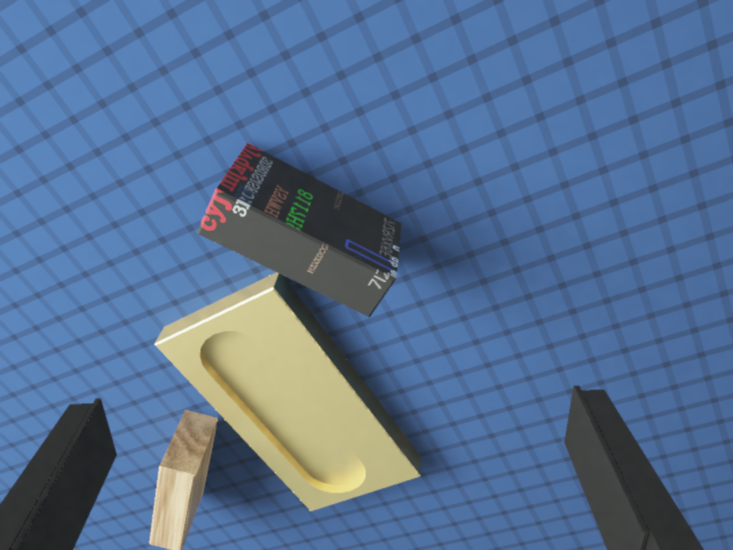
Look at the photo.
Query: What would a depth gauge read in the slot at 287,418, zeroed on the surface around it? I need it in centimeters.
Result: 0.4
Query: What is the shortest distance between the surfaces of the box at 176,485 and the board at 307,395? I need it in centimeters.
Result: 1.1
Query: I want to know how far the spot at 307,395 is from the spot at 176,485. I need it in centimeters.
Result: 6.4
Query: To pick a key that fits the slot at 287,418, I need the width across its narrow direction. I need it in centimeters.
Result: 2.9
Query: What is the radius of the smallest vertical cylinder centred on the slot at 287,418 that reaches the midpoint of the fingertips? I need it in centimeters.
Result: 11.1
